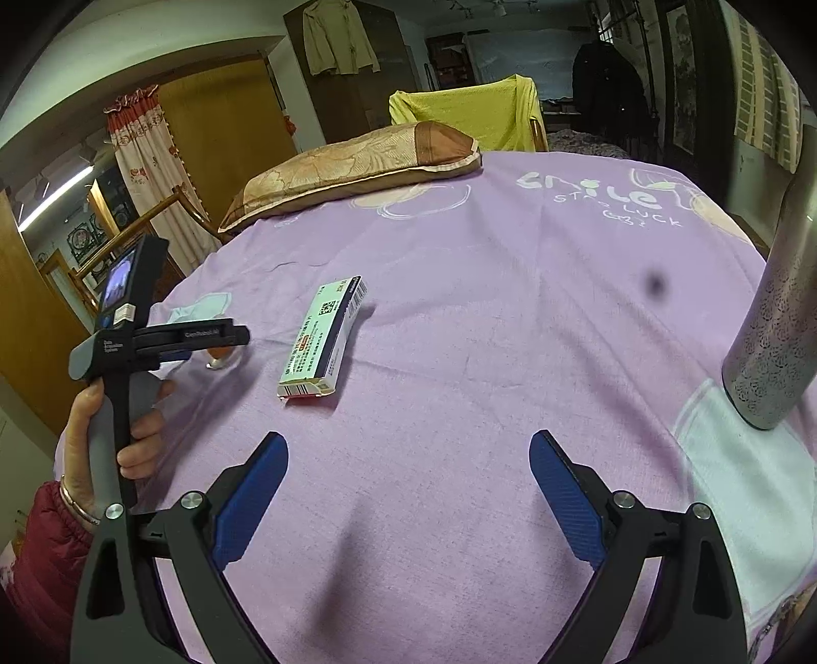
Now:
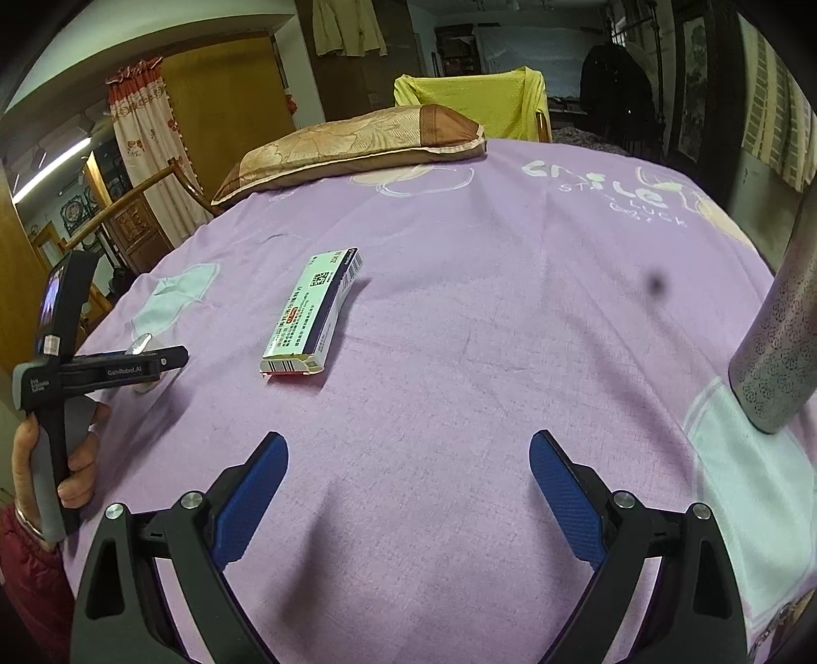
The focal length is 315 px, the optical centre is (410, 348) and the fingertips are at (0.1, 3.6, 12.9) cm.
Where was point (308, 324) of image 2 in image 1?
[318, 350]
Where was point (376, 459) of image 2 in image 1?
[386, 473]
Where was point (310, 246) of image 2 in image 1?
[318, 275]
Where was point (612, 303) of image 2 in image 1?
[605, 316]
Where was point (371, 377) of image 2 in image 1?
[380, 399]
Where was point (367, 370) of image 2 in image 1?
[376, 393]
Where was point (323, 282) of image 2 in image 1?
[331, 310]
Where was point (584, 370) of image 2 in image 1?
[577, 383]
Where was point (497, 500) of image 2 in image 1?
[495, 507]
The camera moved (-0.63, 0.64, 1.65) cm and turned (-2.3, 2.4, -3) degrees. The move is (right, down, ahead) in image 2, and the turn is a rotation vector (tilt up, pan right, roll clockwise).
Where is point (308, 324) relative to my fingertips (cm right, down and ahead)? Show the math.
In image 1: (318, 350)
Lens distortion: too large to triangulate
Depth by eye: about 19.0 cm
Right of the camera: about -6.4 cm
Down from the camera: about -1.5 cm
From the fingertips = (right, down, depth) - fingertips = (-6.4, -1.5, 19.0) - (0.1, 3.6, 12.9) = (-6.5, -5.1, 6.1) cm
Would closing now pinch that exact spot? no
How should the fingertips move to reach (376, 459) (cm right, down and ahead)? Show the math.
In image 1: (386, 473)
Lens distortion: small
Corrected for the turn = (386, 473) rotated by (2.3, -2.4, 3) degrees = (367, 457)
Disparity in x = 367 - 376 = -9 px, too small to triangulate
Depth by eye: about 14.8 cm
Right of the camera: about -1.7 cm
Down from the camera: about 5.5 cm
From the fingertips = (right, down, depth) - fingertips = (-1.7, 5.5, 14.8) - (0.1, 3.6, 12.9) = (-1.8, 1.9, 1.9) cm
Would closing now pinch that exact spot? no
